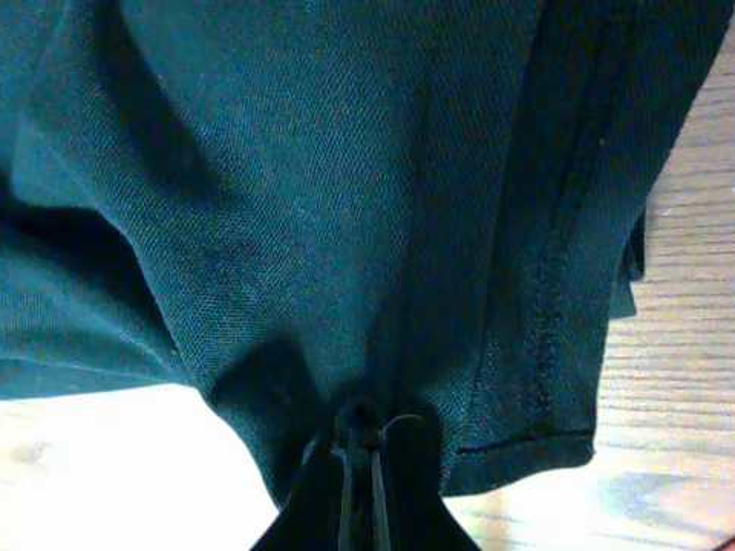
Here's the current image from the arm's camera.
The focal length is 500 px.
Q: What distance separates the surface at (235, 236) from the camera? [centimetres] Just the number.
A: 14.3
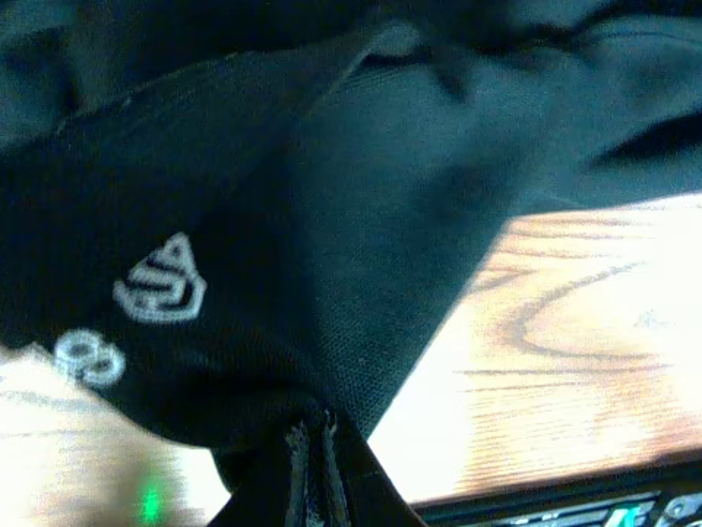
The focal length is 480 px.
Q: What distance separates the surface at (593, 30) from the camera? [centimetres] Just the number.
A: 20.8
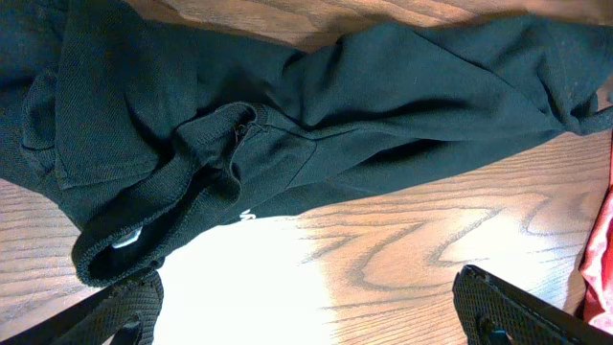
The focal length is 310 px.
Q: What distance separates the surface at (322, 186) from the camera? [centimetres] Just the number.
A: 25.7
